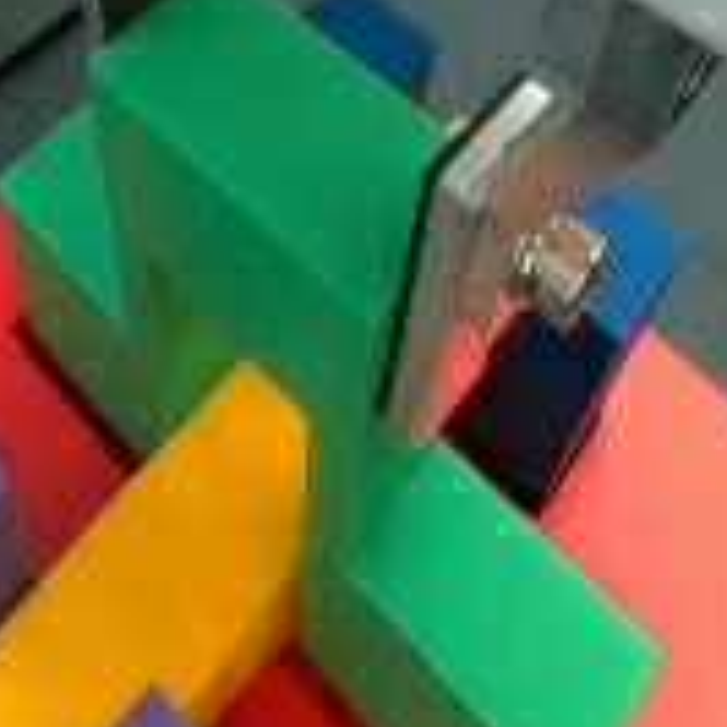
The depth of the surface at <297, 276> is 4.9 inches.
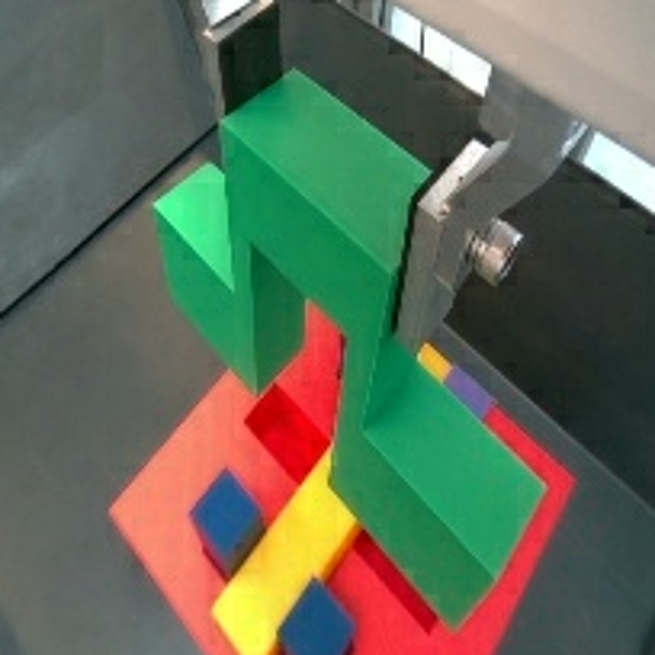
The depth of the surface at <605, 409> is 15.6 inches.
